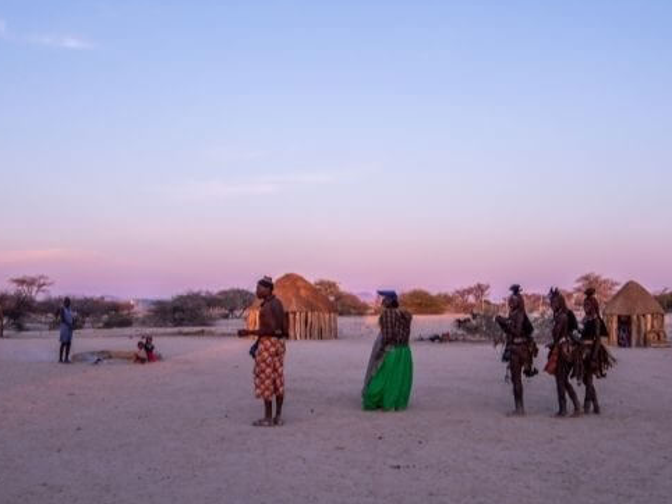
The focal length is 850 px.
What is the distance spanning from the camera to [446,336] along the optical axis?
33133mm

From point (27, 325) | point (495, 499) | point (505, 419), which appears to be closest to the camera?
point (495, 499)

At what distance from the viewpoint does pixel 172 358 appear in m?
22.3

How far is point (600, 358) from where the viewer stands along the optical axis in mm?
11458

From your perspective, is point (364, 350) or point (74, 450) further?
point (364, 350)

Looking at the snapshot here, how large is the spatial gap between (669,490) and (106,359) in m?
16.5

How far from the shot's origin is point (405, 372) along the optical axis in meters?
12.2

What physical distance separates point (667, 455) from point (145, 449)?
5423 mm

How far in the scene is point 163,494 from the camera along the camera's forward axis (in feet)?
22.7

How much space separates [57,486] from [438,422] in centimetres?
533

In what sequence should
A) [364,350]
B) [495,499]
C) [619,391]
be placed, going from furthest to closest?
[364,350] > [619,391] > [495,499]

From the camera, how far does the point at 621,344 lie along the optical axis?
1134 inches

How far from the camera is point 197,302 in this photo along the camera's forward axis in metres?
51.4

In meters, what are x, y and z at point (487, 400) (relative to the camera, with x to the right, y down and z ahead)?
(2.37, 2.34, 13.40)

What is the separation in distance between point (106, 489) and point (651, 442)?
5.98 metres

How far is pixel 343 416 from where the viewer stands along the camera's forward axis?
37.6 feet

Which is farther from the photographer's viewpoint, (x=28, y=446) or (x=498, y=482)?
(x=28, y=446)

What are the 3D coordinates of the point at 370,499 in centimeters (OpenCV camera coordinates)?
(28, 202, 684)

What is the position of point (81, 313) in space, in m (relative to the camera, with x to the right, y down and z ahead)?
(-15.29, 3.73, 50.42)

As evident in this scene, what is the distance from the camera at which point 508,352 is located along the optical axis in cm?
1173

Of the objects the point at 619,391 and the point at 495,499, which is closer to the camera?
the point at 495,499

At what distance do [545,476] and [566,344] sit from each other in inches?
148

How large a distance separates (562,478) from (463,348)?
20.7m
